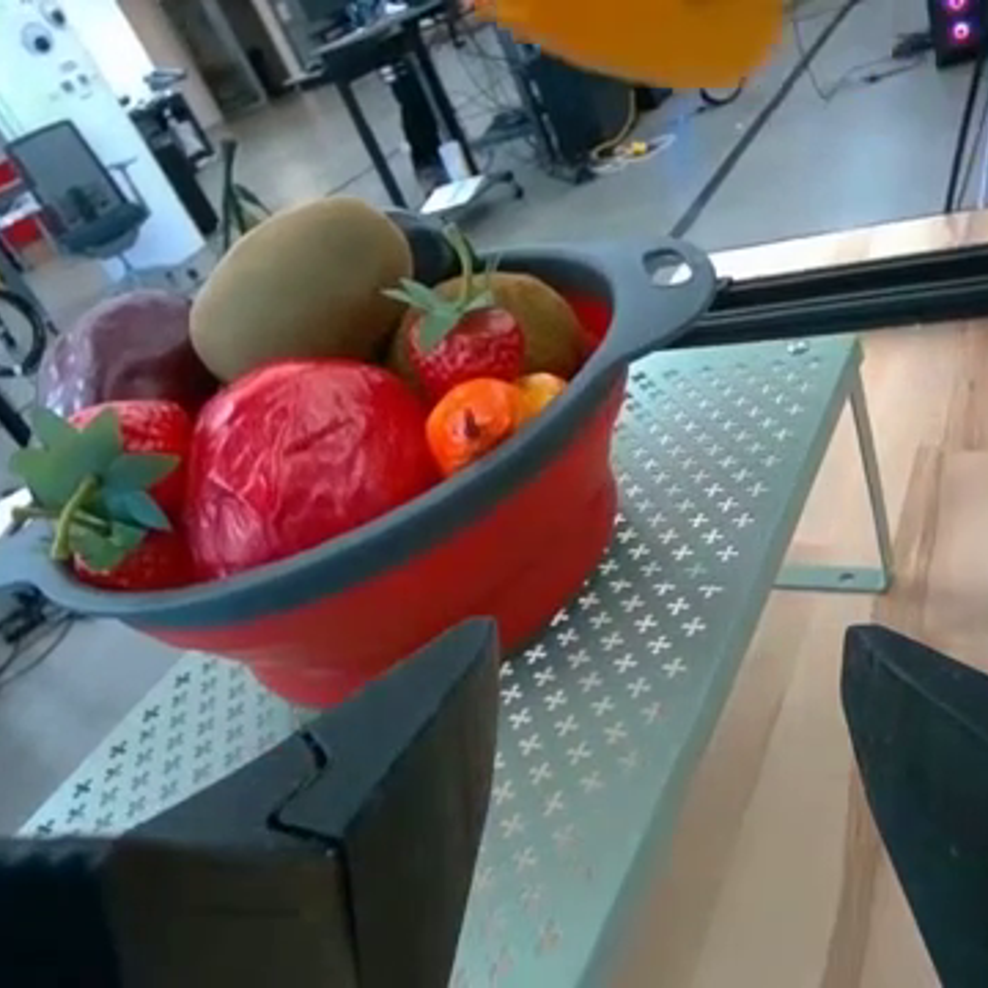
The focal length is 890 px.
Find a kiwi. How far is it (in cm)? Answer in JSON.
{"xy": [289, 303], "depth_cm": 25.1}
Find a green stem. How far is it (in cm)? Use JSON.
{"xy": [86, 484], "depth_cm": 21.5}
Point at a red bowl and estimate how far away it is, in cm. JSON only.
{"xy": [484, 550], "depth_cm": 23.0}
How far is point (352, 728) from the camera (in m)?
0.075
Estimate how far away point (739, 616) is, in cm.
25.7
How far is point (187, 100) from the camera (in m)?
5.142
